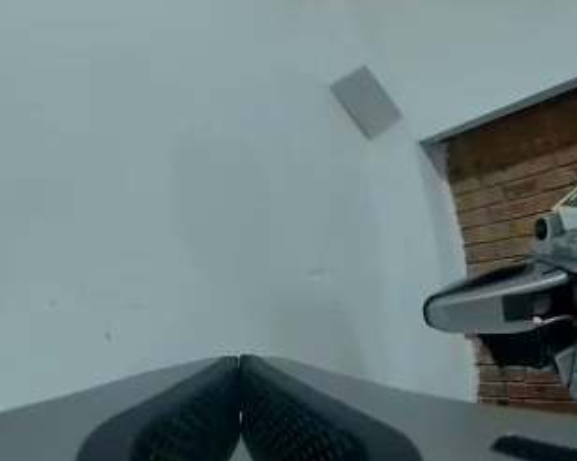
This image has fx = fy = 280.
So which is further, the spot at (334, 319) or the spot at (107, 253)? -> spot at (334, 319)
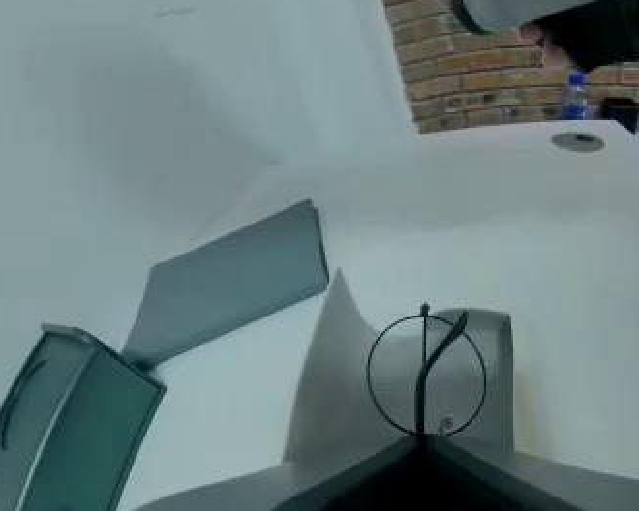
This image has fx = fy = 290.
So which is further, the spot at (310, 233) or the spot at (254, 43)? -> spot at (254, 43)
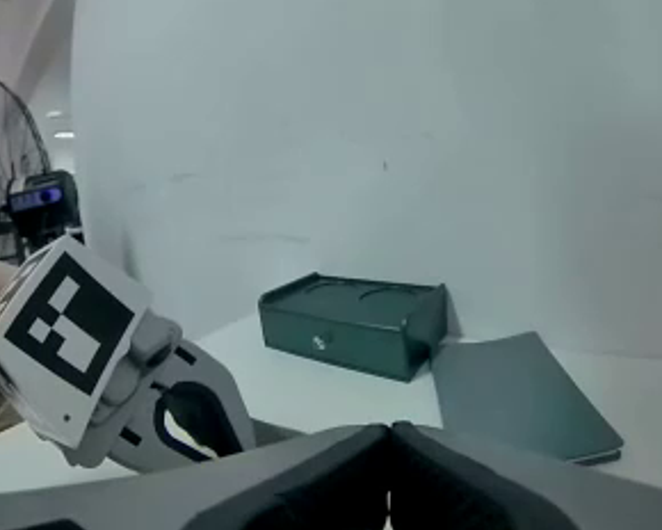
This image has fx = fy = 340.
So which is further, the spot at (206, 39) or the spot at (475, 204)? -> spot at (206, 39)
